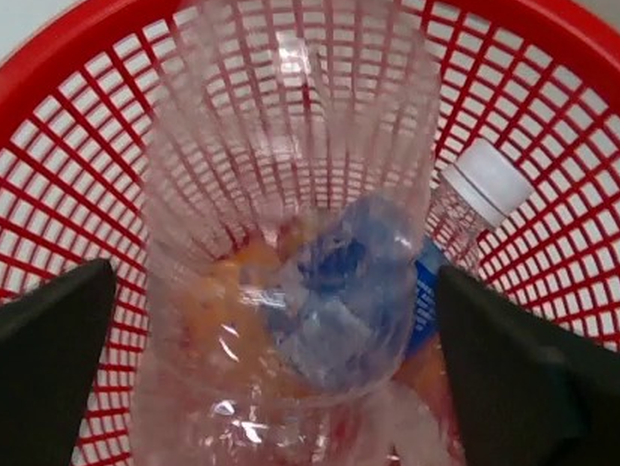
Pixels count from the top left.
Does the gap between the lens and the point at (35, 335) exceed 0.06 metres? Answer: Yes.
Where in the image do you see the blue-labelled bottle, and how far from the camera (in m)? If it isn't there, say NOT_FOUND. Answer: (478, 190), 0.240 metres
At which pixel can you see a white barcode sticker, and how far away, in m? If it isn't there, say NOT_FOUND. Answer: NOT_FOUND
